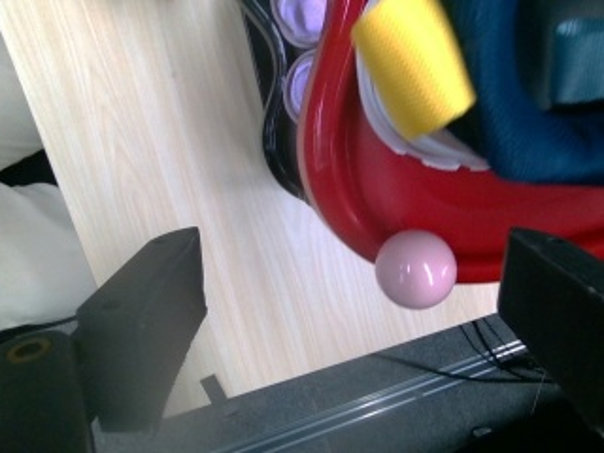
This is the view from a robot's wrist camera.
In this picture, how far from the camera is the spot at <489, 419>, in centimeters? 134.9cm, roughly.
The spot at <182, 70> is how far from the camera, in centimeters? Somewhere near 44.4cm.
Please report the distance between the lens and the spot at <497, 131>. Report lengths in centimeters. It's 7.2cm away.
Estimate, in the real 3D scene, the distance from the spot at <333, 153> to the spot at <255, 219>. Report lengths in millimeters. Straight line: 325mm.
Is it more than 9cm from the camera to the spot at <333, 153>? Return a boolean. True
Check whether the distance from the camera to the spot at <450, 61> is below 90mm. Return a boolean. True
